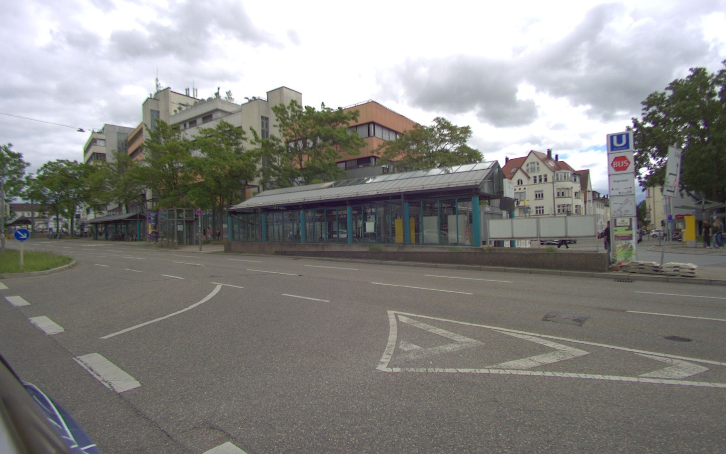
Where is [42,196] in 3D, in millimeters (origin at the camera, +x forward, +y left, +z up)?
(61235, 52452, 4953)

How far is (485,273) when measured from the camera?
13.3 m

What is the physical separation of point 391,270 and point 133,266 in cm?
923

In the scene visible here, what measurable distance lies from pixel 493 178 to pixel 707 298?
1143 centimetres

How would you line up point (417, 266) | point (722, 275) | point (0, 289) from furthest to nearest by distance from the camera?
point (417, 266)
point (722, 275)
point (0, 289)

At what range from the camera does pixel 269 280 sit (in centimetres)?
1037

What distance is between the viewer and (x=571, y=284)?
10.5m

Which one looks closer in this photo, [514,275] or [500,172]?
[514,275]

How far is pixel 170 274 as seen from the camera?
11.2 meters

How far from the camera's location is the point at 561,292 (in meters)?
8.84

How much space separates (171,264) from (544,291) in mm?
13135

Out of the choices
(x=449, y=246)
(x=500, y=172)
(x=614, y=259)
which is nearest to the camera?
(x=614, y=259)

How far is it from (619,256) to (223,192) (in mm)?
36200

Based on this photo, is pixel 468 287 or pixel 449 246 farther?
pixel 449 246

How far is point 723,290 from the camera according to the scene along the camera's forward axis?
9.46 metres

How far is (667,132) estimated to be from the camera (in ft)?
147

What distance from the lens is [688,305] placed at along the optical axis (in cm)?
732

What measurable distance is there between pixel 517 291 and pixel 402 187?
11265 millimetres

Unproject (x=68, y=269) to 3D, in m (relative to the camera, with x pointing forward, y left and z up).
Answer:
(12.26, 9.63, -1.33)

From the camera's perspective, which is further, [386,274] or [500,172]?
[500,172]

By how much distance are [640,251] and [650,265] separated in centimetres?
140

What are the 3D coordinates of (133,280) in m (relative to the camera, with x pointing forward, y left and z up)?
(9.75, 5.96, -1.35)

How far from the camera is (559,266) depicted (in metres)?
13.6
